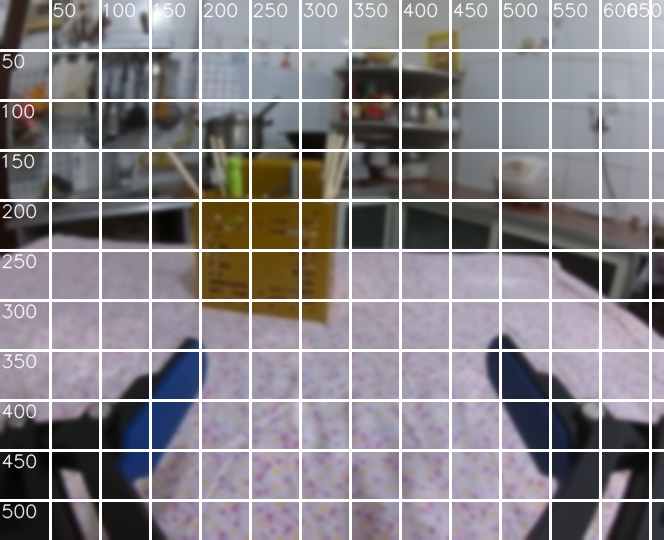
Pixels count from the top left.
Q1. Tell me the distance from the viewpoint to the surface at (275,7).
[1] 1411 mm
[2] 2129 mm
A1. 1

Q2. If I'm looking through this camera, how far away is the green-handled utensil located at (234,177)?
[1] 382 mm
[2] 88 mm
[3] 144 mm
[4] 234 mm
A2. 1

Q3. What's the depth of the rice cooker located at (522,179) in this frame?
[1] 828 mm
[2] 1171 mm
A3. 2

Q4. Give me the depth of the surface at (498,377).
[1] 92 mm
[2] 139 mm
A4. 1

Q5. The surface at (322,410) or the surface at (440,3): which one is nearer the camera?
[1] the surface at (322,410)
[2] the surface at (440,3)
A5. 1

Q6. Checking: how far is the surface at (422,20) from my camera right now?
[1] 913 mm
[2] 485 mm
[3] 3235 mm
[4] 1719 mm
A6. 4

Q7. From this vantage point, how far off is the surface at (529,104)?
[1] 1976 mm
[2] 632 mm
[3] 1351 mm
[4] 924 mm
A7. 3

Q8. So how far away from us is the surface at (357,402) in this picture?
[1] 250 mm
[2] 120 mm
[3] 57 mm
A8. 1

